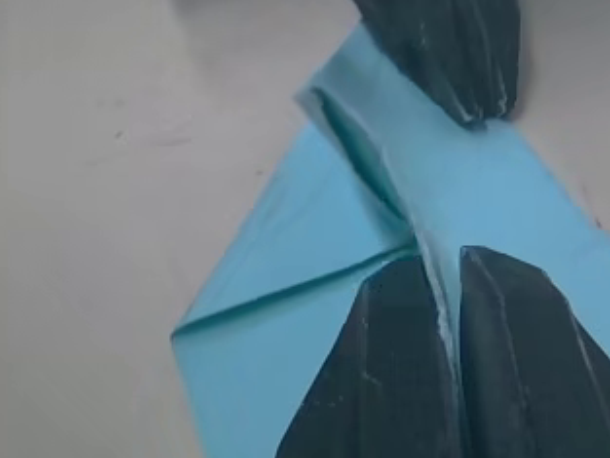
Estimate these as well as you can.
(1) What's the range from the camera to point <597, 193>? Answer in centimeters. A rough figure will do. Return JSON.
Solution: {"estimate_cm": 13}
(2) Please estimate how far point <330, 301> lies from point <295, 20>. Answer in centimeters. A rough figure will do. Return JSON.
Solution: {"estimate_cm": 8}
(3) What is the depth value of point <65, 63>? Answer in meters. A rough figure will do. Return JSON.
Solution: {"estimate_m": 0.18}
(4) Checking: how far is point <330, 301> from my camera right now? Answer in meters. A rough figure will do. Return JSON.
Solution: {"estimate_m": 0.12}
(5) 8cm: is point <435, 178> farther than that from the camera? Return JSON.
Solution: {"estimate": true}
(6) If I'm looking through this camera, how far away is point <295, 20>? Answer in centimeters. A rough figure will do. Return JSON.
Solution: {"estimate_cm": 17}
